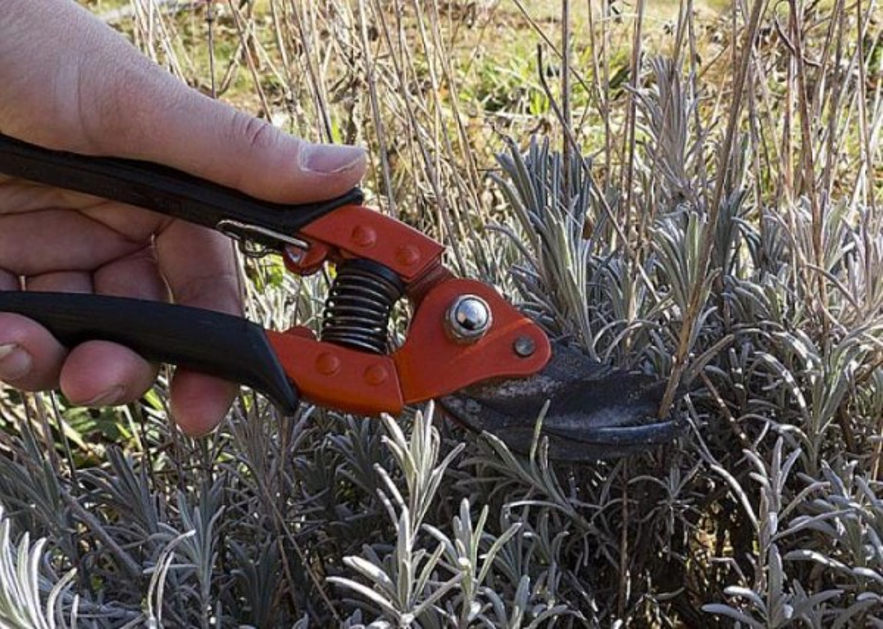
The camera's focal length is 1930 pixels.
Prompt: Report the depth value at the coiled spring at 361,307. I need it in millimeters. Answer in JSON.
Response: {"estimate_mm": 467}

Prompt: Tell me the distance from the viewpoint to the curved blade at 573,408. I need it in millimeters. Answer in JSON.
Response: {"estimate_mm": 452}

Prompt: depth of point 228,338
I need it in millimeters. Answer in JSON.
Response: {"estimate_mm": 459}

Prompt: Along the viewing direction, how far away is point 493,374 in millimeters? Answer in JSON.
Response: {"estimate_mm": 456}

